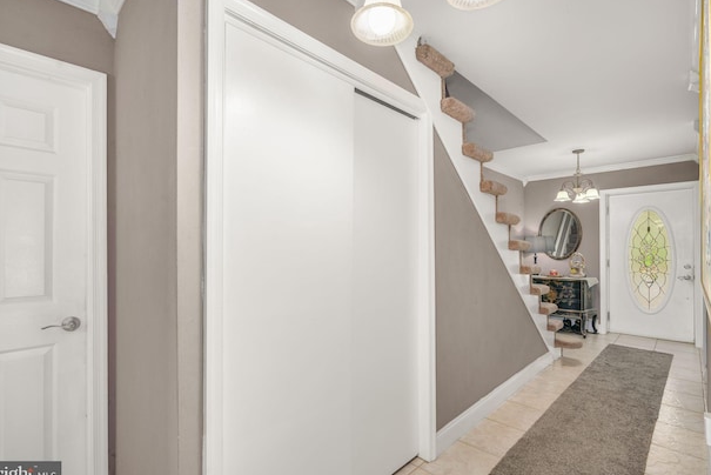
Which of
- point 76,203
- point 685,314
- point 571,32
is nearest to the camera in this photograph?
point 76,203

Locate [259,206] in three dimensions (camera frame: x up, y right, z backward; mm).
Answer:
(111, -343, -1222)

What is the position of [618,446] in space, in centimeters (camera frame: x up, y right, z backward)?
(-129, 163, -212)

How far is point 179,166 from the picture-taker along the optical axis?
1.05 m

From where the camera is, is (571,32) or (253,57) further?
(571,32)

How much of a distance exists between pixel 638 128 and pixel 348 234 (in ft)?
12.1

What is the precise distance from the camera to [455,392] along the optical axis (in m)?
2.21

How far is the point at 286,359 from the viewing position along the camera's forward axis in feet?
4.27

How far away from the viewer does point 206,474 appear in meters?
1.07

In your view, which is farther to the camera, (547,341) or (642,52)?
(547,341)

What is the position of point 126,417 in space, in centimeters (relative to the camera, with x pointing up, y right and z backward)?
(-80, -102, -153)

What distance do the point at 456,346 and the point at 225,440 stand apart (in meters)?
1.53

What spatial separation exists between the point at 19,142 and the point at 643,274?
6.37 metres

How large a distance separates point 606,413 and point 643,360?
68.5 inches

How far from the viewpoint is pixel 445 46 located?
214cm

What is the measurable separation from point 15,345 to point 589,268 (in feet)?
20.2

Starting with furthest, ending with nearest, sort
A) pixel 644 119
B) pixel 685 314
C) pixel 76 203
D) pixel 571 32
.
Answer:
pixel 685 314, pixel 644 119, pixel 571 32, pixel 76 203

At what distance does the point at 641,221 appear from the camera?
15.6ft

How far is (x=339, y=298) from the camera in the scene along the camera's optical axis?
1.51 meters

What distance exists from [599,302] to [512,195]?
1.99m

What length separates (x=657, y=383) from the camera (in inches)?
121

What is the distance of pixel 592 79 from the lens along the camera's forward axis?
8.26 feet
